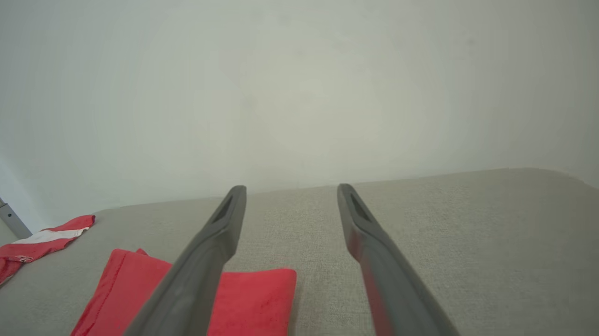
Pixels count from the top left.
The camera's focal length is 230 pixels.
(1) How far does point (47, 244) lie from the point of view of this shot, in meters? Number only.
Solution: 0.418
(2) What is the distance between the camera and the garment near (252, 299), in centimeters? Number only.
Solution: 19.1
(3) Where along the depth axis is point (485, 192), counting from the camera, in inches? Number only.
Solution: 12.6
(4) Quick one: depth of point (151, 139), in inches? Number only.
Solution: 24.9
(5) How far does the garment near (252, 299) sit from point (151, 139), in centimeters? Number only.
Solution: 62.6
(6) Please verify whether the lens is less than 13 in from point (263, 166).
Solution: No
